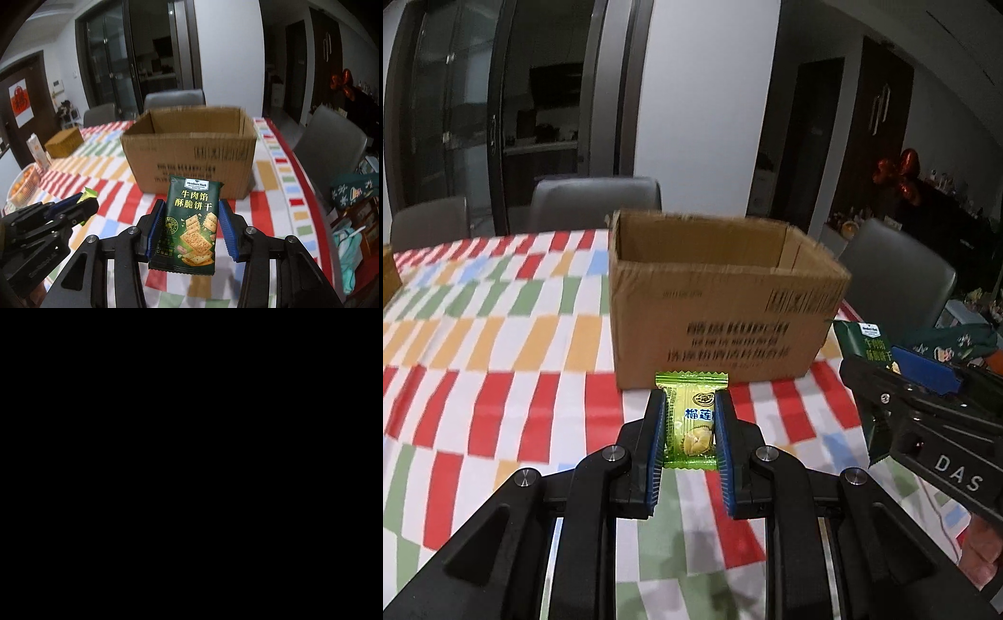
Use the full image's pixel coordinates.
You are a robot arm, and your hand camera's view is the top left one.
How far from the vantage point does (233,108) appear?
0.994 feet

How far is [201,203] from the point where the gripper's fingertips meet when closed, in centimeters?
1.6

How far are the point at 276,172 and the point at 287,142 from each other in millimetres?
1821

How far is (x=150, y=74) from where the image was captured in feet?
10.320

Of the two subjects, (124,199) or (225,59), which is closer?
(124,199)

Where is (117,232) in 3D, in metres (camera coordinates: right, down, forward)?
(-0.151, 0.141, 0.248)

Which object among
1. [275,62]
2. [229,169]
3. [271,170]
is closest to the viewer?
[229,169]

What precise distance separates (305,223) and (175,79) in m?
3.506

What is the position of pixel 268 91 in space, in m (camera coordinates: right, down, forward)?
(1.786, -1.678, 2.773)

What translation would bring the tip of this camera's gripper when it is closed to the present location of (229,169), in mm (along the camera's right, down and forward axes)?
(61, -26, 104)

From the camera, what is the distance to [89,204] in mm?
116

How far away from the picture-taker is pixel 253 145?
0.648 feet

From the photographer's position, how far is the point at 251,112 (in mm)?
1309

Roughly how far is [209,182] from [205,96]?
1351 mm

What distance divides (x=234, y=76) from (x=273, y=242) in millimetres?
1385

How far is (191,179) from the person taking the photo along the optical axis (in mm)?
126

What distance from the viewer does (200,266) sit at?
9.0cm

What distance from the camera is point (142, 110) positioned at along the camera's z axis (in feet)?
5.268

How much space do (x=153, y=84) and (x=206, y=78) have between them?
2.483 meters

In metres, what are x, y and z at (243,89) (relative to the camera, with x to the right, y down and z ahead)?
(0.483, -0.685, 1.183)

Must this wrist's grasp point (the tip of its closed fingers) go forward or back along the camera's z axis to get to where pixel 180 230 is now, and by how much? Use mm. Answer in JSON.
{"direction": "back", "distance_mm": 25}

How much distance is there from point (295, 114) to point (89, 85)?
356.3 cm

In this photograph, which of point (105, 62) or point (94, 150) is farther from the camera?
point (105, 62)

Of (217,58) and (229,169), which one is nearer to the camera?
(229,169)

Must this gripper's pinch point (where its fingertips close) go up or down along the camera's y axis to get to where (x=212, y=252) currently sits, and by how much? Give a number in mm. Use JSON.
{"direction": "down", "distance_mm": 31}

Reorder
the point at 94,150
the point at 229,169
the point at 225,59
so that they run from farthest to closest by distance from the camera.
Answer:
the point at 225,59 → the point at 94,150 → the point at 229,169

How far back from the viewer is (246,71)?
1059mm
